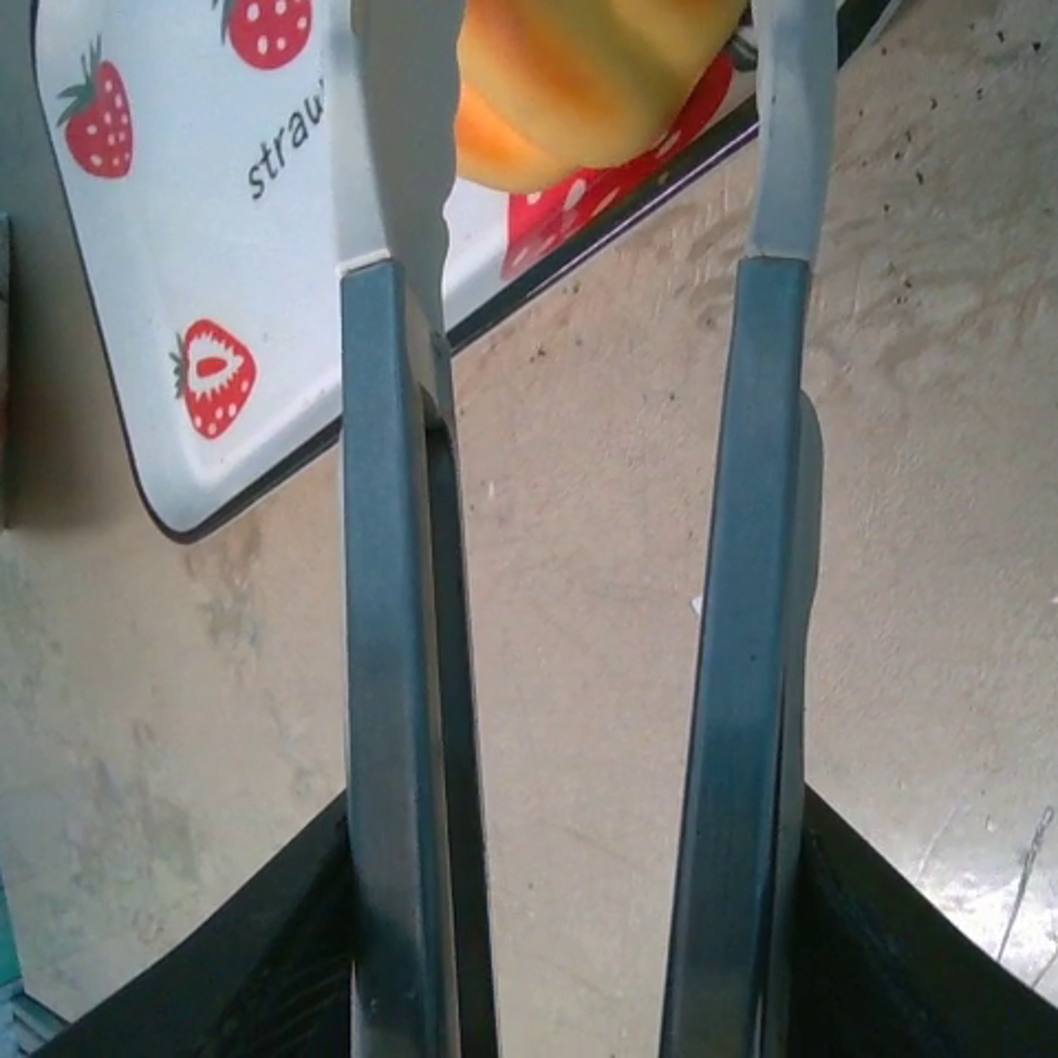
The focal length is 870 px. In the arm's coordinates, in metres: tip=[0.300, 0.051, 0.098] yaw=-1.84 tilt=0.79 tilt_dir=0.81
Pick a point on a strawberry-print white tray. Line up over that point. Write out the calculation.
Strawberry-print white tray: at (181, 104)
Where the gripper would land: (575, 818)
Offset right in the image ≈ -0.279 m
Offset up in the image ≈ 0.159 m
Image right, in the arm's axes = (cos(yaw), sin(yaw)) = (cos(-1.84), sin(-1.84)) = (-0.266, -0.964)
Image up, in the arm's axes = (-sin(yaw), cos(yaw)) = (0.964, -0.266)
Move = offset right × image right + offset up × image up = -0.279 × (-0.266, -0.964) + 0.159 × (0.964, -0.266) = (0.227, 0.227) m
Goal = tip + move = (0.300, 0.051) + (0.227, 0.227) = (0.527, 0.278) m
Distance to move = √(0.227² + 0.227²) = 0.321 m
Already lined up (within 0.02 m)? 0.321 ≥ 0.02, so no
